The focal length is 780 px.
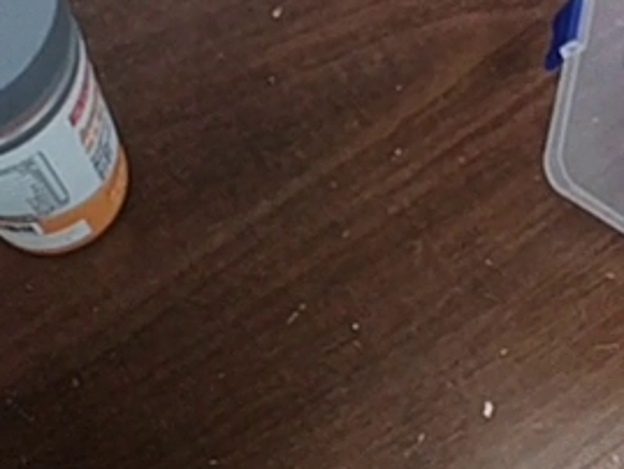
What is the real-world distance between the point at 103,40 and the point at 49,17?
123 mm

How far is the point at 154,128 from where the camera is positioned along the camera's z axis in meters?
0.27

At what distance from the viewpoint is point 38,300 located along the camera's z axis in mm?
249

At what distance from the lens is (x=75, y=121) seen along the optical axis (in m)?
0.19

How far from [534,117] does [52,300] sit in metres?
0.18

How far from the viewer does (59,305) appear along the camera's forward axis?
0.816ft

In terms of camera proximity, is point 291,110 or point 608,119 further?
point 291,110

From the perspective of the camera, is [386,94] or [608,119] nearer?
[608,119]

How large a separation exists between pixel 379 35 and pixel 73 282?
0.14 metres

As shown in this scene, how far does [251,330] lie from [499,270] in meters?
0.09

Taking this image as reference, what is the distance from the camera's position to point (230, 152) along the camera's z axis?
0.27m

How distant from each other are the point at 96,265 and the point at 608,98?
0.599ft

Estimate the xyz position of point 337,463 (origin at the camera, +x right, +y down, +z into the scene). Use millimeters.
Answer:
(7, 72, 239)

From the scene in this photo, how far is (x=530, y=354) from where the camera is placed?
9.94 inches

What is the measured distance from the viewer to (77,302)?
24.9 cm

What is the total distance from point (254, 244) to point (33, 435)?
0.10 m

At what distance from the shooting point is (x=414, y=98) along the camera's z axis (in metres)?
0.28

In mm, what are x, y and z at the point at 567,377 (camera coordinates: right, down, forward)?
(85, 49, 251)

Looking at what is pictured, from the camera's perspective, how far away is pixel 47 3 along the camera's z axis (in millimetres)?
160

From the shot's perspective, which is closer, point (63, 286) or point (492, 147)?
point (63, 286)

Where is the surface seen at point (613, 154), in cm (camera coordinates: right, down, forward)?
(10.1, -2.6, 24.8)
